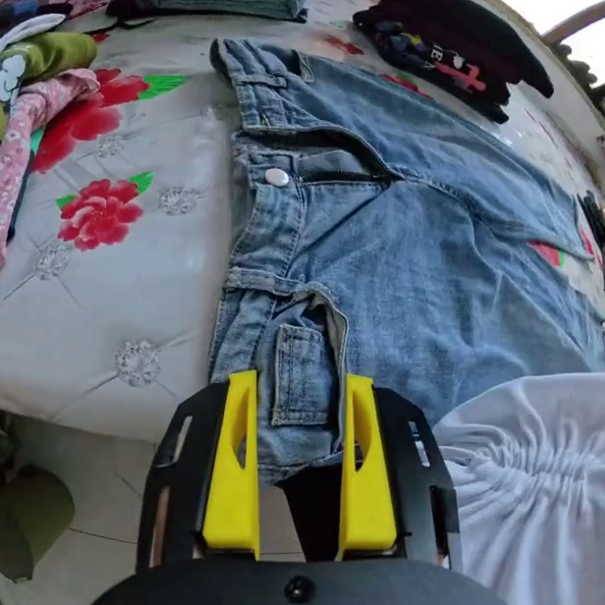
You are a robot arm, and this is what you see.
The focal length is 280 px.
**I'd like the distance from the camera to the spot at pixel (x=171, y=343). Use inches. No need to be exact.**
7

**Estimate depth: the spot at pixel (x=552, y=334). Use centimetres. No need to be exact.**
28

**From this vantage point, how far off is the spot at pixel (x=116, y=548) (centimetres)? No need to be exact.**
53

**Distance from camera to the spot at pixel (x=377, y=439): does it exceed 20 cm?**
no

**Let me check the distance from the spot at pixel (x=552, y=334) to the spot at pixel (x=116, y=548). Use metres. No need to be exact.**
1.24

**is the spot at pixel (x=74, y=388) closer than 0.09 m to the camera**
no

